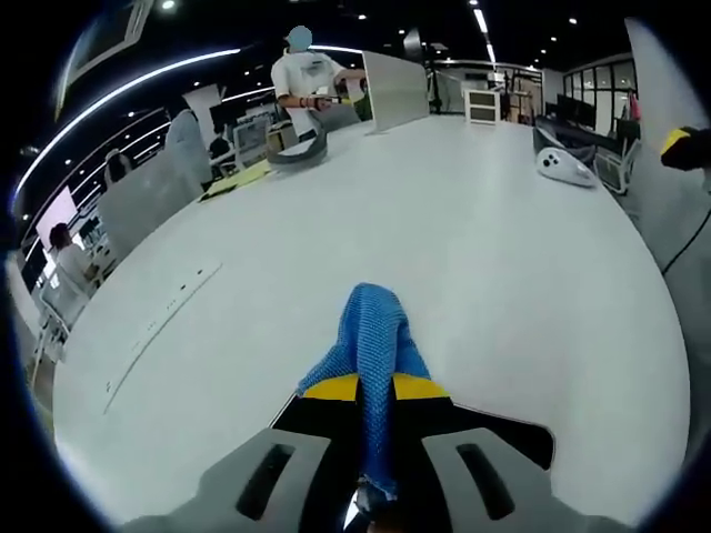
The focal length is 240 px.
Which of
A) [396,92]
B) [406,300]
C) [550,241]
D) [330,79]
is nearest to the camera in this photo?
[406,300]

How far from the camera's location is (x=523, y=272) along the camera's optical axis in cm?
17.7

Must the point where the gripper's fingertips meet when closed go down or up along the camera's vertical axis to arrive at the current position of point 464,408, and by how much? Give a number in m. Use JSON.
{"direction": "down", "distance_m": 0.026}

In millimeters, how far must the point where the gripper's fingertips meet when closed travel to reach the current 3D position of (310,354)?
50

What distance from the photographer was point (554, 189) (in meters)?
0.296

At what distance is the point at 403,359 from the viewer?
124mm

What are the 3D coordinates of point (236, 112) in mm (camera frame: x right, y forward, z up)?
(-2151, 2683, 2570)

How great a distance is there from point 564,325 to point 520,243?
10.5 cm

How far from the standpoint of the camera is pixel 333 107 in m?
1.191

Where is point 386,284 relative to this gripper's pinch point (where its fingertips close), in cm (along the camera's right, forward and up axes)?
(1.7, 7.0, 4.0)

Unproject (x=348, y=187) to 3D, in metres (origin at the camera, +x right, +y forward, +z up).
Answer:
(-0.035, 0.378, 0.143)

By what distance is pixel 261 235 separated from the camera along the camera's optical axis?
11.84 inches

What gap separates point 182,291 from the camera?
239 millimetres

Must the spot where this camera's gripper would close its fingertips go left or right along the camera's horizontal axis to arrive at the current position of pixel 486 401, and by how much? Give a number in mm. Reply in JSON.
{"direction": "right", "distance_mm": 71}

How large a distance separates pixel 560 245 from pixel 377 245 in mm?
207

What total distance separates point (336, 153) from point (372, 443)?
68.6cm

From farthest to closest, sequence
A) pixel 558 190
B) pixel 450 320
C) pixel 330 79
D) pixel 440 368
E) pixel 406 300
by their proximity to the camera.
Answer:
1. pixel 330 79
2. pixel 558 190
3. pixel 406 300
4. pixel 450 320
5. pixel 440 368

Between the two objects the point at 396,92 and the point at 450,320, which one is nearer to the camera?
the point at 450,320

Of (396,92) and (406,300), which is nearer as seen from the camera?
(406,300)

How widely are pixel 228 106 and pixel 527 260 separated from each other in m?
4.233

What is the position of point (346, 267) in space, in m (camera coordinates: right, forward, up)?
(-0.022, 0.220, 0.004)

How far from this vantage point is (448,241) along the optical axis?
0.226m

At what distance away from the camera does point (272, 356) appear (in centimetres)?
15.6

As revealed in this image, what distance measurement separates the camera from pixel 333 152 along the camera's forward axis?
0.639 meters

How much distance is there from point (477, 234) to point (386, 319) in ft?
0.527

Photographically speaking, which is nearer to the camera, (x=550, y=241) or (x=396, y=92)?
(x=550, y=241)

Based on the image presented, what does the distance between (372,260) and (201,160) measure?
7.361ft
